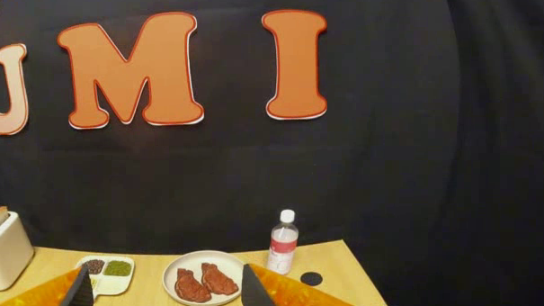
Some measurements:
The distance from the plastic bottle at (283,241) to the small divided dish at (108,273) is 41.3 cm.
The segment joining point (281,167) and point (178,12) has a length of 49.0 cm.
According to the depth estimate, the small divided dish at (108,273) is 55.8 cm from the camera.
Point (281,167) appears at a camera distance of 73.9 cm.
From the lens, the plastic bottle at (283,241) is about 60.2 cm away.
